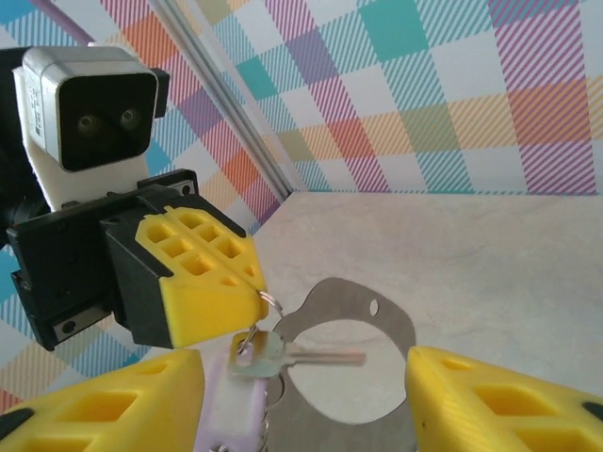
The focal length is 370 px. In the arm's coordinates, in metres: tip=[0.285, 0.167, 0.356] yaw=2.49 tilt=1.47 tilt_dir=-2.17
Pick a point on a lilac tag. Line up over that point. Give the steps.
Lilac tag: pixel (230, 406)
Where the gripper would land: below the picture
Gap right in the picture ~ -0.044 m
Gap up in the picture ~ 0.016 m
Picture right, in the arm's axes = (cos(yaw), sin(yaw)) = (cos(2.49), sin(2.49)) = (-0.795, 0.606)
Picture up, in the arm's axes = (-sin(yaw), cos(yaw)) = (-0.606, -0.795)
Move = gap right * picture right + gap up * picture up = -0.044 * (-0.795, 0.606) + 0.016 * (-0.606, -0.795) = (0.025, -0.039) m
Target = tip + move = (0.285, 0.167) + (0.025, -0.039) = (0.310, 0.128) m
Distance to move = sqrt(0.025**2 + (-0.039)**2) = 0.046 m
Lined up already (within 0.02 m)? 0.046 >= 0.02, so no
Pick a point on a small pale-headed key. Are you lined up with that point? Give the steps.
Small pale-headed key: pixel (262, 353)
Where the gripper would land: below the picture
Gap right in the picture ~ -0.033 m
Gap up in the picture ~ 0.037 m
Picture right, in the arm's axes = (cos(yaw), sin(yaw)) = (cos(2.49), sin(2.49)) = (-0.795, 0.606)
Picture up, in the arm's axes = (-sin(yaw), cos(yaw)) = (-0.606, -0.795)
Move = gap right * picture right + gap up * picture up = -0.033 * (-0.795, 0.606) + 0.037 * (-0.606, -0.795) = (0.004, -0.049) m
Target = tip + move = (0.285, 0.167) + (0.004, -0.049) = (0.289, 0.118) m
Distance to move = sqrt(0.004**2 + (-0.049)**2) = 0.049 m
Lined up (within 0.02 m)? 0.049 >= 0.02, so no
